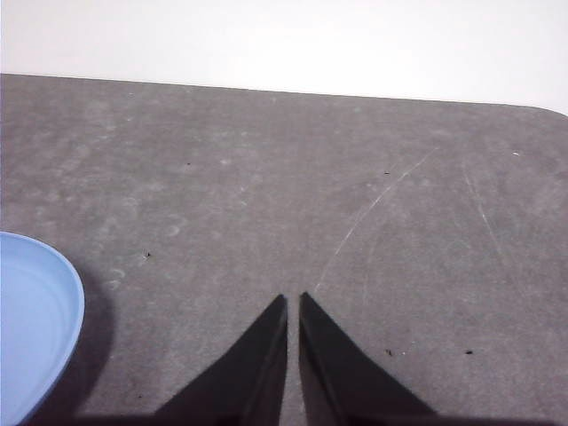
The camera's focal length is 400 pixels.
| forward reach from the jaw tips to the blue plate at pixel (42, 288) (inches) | 5 |
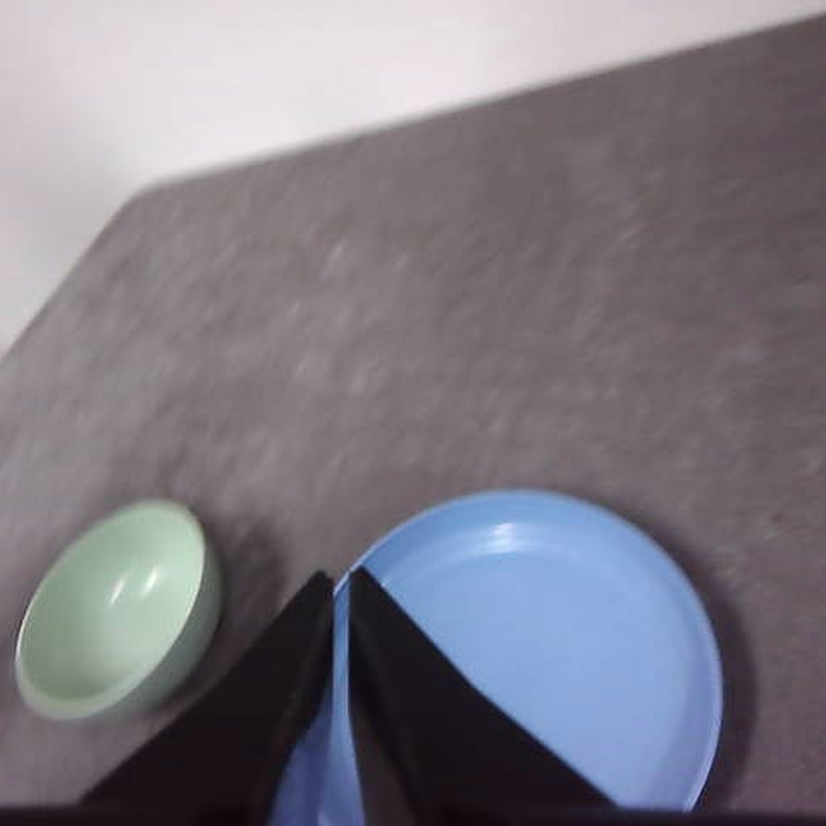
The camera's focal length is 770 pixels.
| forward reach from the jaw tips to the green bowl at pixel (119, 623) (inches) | 13 |
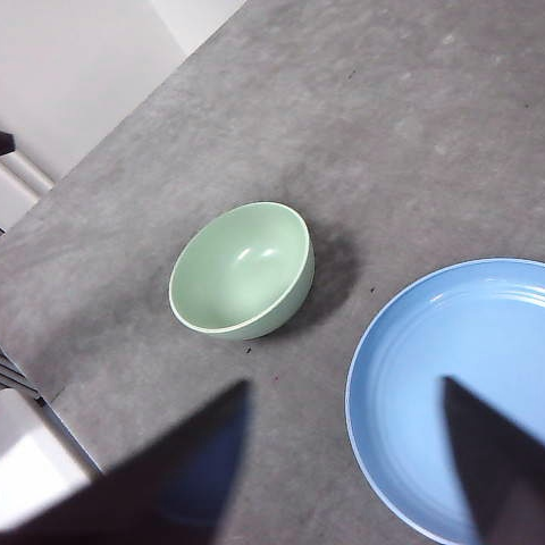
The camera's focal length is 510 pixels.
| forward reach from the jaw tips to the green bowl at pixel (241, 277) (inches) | 15 |
